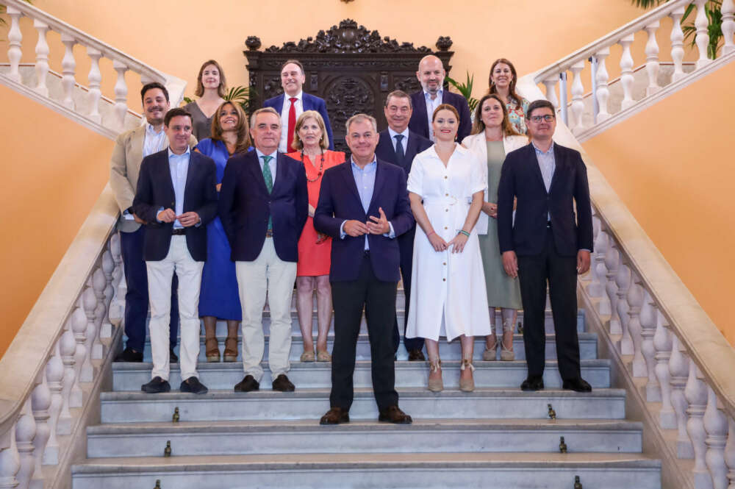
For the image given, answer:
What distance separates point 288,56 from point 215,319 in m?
4.99

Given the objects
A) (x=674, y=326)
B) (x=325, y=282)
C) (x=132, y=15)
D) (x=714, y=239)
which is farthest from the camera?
(x=132, y=15)

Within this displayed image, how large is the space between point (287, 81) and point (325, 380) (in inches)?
82.7

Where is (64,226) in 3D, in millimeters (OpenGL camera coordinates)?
(-2363, 137, -5785)

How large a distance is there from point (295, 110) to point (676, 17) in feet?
10.6

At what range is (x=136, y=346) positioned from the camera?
4.18 meters

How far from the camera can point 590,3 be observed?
886 cm

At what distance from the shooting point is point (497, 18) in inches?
348

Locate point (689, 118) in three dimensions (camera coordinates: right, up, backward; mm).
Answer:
(2409, 942, -5562)

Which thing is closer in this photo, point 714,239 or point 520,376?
point 520,376

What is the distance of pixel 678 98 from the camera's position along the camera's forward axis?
5.67 m

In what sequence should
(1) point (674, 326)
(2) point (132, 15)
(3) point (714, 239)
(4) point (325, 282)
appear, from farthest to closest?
(2) point (132, 15) → (3) point (714, 239) → (4) point (325, 282) → (1) point (674, 326)

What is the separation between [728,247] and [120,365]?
13.3 ft

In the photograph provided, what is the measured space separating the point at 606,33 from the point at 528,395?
20.7ft

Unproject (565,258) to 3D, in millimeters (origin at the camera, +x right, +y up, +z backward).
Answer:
(1048, -74, -3926)

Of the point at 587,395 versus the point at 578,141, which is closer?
the point at 587,395

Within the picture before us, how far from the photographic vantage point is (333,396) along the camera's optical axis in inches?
145

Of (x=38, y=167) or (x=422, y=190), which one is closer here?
(x=422, y=190)

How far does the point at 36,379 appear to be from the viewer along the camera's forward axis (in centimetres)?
324

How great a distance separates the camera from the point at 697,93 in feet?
18.2

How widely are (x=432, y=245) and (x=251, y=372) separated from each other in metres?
1.16

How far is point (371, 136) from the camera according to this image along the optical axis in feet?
12.7

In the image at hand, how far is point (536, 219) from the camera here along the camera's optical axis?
396cm
